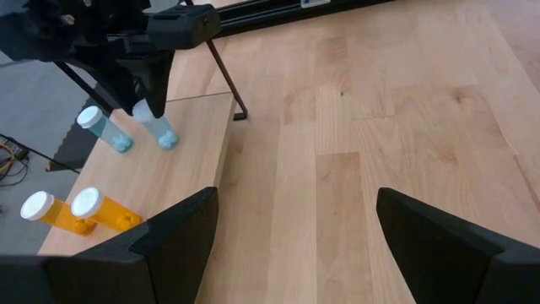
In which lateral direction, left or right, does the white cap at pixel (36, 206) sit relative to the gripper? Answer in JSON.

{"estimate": "left"}

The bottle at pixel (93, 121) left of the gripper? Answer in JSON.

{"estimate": true}

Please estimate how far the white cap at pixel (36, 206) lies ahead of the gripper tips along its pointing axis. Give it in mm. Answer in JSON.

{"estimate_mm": 114}

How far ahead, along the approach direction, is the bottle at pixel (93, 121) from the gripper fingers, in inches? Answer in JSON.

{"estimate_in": 7.7}

